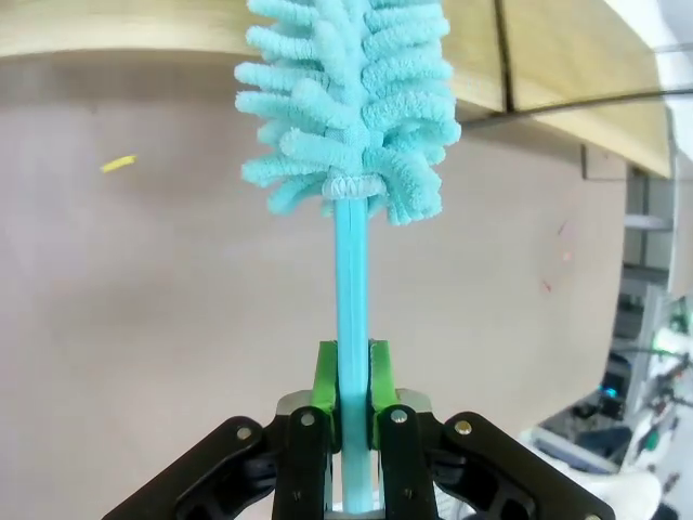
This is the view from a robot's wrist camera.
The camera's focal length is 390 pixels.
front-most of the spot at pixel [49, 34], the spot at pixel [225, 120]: spot at pixel [49, 34]
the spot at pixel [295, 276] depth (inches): 14
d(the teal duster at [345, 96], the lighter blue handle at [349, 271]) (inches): 2
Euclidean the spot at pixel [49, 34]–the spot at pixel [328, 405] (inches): 8
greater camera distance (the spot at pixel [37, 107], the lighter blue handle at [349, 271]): spot at pixel [37, 107]
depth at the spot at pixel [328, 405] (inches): 4
